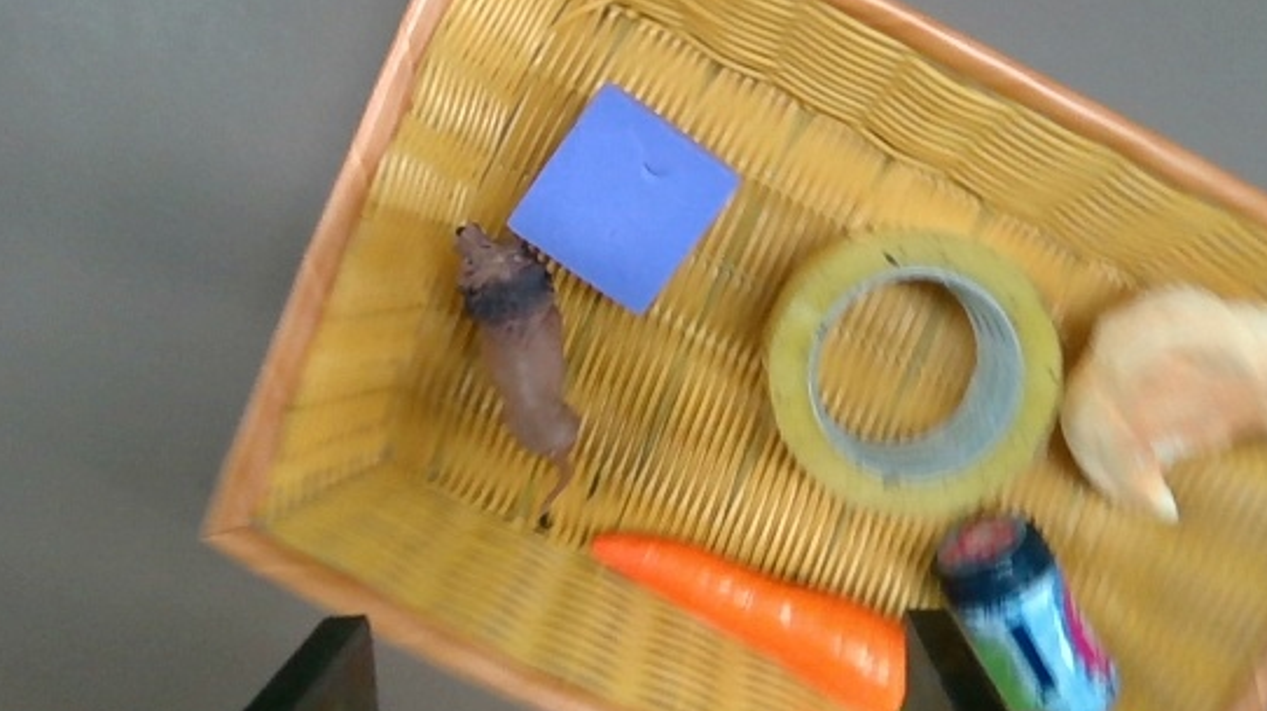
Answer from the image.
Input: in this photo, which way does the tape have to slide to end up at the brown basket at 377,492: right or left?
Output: left
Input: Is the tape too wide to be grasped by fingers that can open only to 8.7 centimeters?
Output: yes
